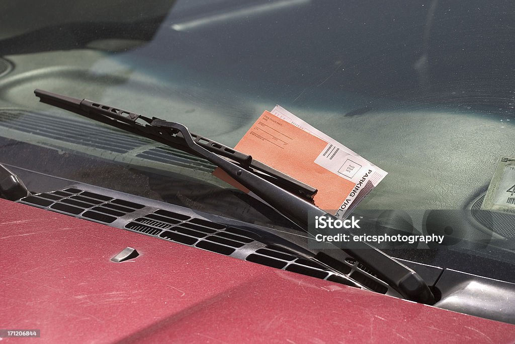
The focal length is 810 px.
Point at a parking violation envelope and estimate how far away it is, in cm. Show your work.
Location: (306, 160)
Opposite edges: (244, 134), (368, 190)
Apparent size = sqrt((368 - 244)^2 + (190 - 134)^2) = 136 px
Actual size ≈ 18.0 cm
Distance = focal length * actual size / apparent size = 810 * 18.0 / 136 = 107.2 cm
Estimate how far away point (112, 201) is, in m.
1.11
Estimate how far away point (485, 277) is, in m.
0.95
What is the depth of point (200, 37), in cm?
122.8
